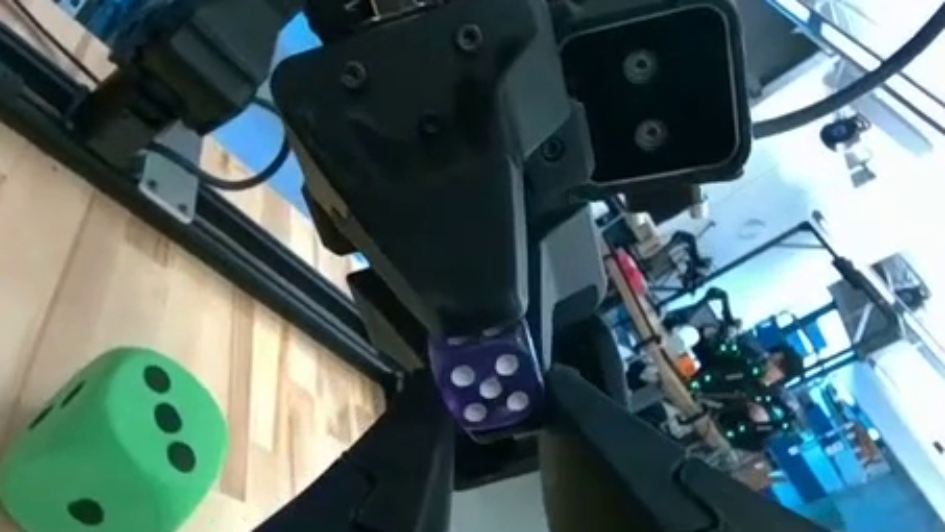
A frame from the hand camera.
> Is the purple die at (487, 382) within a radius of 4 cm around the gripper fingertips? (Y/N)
Y
